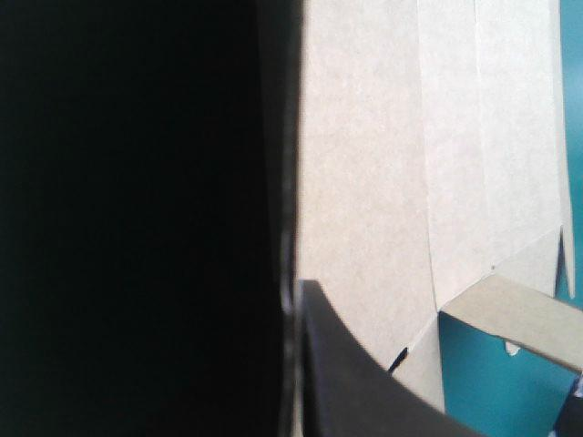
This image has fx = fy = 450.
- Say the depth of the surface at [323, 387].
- 7.1 centimetres
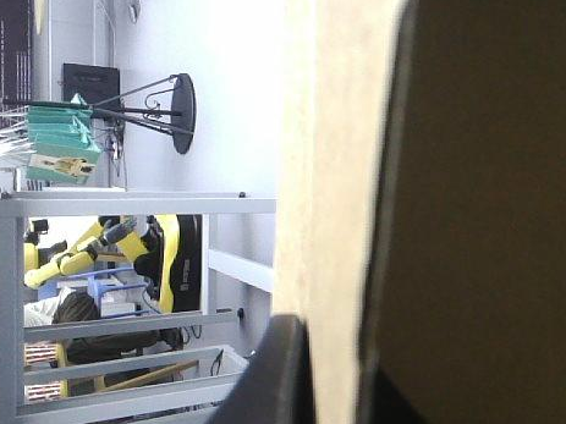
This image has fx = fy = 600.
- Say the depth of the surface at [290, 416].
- 8.2 centimetres
